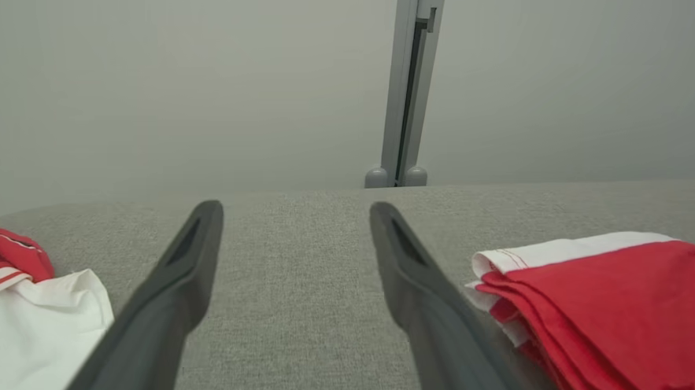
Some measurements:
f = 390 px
<question>Which has the larger depth value, point (128, 222) or point (622, 157)?</question>
<answer>point (622, 157)</answer>
<question>Which has the larger depth value, point (27, 158) or point (507, 215)?</question>
<answer>point (27, 158)</answer>
<question>Which has the larger depth value, point (234, 47) or point (37, 366)?</question>
<answer>point (234, 47)</answer>
